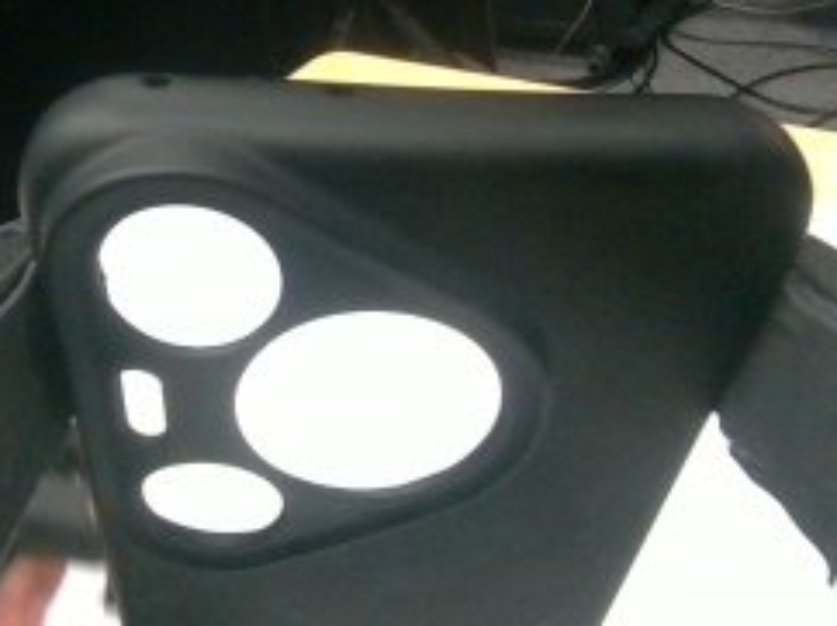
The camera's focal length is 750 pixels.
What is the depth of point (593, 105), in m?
0.073
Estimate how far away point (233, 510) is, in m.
0.090
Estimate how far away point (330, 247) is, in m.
0.072
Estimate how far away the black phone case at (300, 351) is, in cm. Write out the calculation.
True size: about 7.3 cm
Endpoints: (63, 351), (741, 351)
Size in the image = 741 - 63 = 678 px
Distance from the camera = focal length * true size / size in the image = 750 * 7.3 / 678 = 8.1 cm
